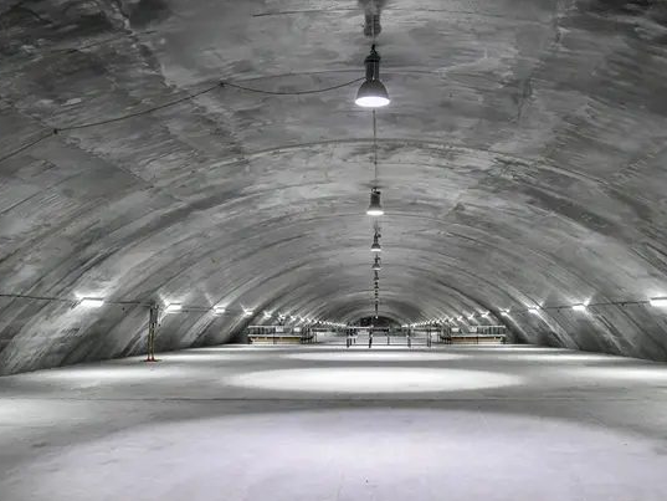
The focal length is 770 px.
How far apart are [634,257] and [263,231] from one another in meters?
9.72

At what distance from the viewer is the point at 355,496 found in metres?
6.39

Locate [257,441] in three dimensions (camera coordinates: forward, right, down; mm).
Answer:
(9130, -874, 2222)

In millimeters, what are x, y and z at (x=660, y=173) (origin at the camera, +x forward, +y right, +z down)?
(11064, 4775, -1124)

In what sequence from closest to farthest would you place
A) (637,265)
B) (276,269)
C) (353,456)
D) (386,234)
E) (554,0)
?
(554,0)
(353,456)
(637,265)
(386,234)
(276,269)

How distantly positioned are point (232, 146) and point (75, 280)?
7.22 metres

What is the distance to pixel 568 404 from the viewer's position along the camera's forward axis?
12.6 meters

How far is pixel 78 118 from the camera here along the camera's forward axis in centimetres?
959

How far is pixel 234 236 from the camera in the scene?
21.0m

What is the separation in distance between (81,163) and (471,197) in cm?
832

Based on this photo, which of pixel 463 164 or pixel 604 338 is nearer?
pixel 463 164

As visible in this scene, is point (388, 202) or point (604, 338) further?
point (604, 338)

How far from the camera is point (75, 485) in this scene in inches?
275

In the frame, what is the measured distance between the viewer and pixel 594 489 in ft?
21.5

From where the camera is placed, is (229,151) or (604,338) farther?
(604,338)

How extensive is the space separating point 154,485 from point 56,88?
4383mm

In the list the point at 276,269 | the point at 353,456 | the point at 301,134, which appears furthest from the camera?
the point at 276,269

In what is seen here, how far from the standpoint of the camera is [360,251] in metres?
28.9

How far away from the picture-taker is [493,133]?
11424mm

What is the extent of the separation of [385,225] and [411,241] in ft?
10.1

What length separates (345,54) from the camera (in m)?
8.60

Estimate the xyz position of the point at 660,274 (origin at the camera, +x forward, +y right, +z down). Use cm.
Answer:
(1660, 714, 52)

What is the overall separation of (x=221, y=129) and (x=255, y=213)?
7.25m
